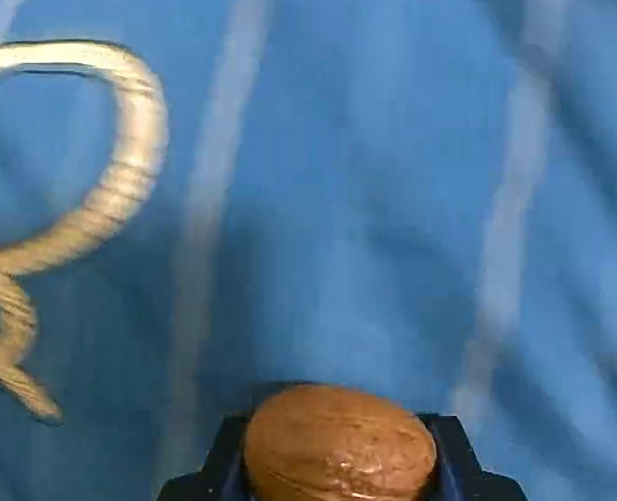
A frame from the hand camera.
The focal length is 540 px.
Question: Camera distance of point (133, 441) in mm? Tell me briefly.
Answer: 120 millimetres, roughly.

Question: From the camera, how far is point (84, 344) in mm? Tell me briefly.
Answer: That's 119 millimetres.

Question: Can you tell how far point (137, 355) is from the camera in mm? Tell me briefly.
Answer: I'd estimate 118 millimetres.

Question: Is the gap between the camera and point (281, 289) smaller than 200 millimetres? (Y/N)
Answer: Y.

